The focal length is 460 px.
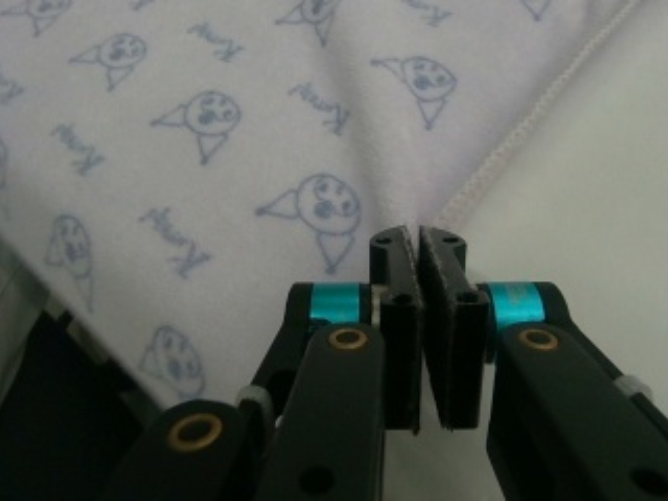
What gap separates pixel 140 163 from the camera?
15.6 cm

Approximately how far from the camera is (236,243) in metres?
0.131

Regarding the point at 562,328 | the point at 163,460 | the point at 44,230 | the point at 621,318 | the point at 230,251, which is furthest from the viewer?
the point at 44,230

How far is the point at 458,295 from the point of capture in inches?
3.09

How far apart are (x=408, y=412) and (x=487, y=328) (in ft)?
0.069

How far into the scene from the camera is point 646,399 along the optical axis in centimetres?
5.8

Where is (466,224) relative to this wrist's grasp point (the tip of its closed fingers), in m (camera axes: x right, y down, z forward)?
(0.018, -0.013, 0.006)

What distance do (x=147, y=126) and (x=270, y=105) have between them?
0.045 m

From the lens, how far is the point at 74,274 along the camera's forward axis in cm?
13.9

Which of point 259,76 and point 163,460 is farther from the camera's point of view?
point 259,76

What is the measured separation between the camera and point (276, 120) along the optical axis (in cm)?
15.5

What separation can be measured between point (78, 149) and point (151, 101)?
0.099 feet

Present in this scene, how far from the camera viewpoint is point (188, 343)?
0.119 meters

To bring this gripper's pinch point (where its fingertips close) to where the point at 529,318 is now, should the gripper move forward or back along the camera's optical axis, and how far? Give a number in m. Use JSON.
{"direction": "back", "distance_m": 0.035}

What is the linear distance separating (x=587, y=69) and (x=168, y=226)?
13.9 centimetres

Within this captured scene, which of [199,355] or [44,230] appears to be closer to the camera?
[199,355]

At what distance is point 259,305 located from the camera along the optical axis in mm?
120

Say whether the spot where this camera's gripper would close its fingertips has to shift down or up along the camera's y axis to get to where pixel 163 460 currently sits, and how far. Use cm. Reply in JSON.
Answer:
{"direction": "down", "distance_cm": 1.7}

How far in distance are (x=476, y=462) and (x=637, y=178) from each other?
0.291ft

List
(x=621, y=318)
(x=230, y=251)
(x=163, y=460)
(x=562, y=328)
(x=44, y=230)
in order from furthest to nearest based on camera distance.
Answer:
1. (x=44, y=230)
2. (x=230, y=251)
3. (x=621, y=318)
4. (x=562, y=328)
5. (x=163, y=460)

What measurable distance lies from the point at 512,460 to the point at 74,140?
6.75 inches

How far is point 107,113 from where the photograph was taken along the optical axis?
170 millimetres

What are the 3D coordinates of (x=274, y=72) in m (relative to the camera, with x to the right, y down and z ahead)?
(-0.021, -0.065, 0.167)

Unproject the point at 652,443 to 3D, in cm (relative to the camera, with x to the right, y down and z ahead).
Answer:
(3.5, 2.1, 4.7)

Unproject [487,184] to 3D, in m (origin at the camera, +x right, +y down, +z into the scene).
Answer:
(0.042, -0.018, 0.121)

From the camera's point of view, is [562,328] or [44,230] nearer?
[562,328]

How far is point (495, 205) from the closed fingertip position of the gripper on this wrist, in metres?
0.031
